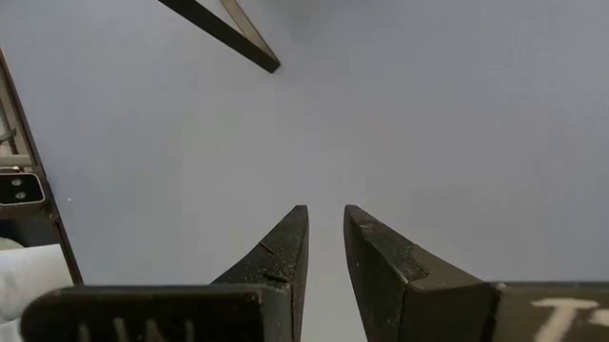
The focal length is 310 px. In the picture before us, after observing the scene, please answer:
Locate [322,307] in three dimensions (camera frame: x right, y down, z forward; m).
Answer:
(0.013, 0.098, 0.224)

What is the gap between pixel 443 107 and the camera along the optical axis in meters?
0.193

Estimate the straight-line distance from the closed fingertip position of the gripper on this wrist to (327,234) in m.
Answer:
0.118

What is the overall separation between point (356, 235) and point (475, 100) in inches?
5.77

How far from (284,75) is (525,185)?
0.584 ft

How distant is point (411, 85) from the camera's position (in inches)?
7.93

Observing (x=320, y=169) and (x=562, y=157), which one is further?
(x=320, y=169)

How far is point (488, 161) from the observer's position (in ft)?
0.595

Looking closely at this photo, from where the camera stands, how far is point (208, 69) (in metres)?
0.277

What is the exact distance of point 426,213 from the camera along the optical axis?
19.5cm

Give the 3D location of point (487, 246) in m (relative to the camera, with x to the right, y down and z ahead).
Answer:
(0.108, 0.044, 0.180)

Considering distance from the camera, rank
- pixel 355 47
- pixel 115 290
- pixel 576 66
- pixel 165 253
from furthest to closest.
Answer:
pixel 165 253, pixel 355 47, pixel 576 66, pixel 115 290

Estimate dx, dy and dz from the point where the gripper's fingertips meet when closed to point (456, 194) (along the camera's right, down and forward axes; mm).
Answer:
(83, -5, 79)

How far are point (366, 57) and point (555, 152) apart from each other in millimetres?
126

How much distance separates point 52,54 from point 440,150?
1.553ft

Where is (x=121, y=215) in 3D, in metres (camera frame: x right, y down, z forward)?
(-0.192, 0.046, 0.323)

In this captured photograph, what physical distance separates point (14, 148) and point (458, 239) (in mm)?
526

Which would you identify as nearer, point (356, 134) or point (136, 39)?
point (356, 134)

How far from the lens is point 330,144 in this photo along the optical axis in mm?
225

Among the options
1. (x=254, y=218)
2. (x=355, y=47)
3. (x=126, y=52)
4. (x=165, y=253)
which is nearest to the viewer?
(x=355, y=47)

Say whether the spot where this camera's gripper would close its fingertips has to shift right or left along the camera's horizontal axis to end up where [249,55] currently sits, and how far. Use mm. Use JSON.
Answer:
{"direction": "left", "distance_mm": 49}

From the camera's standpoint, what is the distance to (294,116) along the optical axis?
9.38 inches

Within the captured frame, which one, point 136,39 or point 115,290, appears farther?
point 136,39

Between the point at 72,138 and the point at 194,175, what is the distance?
20.1 centimetres

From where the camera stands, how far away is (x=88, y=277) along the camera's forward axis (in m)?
0.344

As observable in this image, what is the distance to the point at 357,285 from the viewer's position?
0.089 meters

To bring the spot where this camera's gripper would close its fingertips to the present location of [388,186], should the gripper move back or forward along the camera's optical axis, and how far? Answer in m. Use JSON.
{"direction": "forward", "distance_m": 0.097}
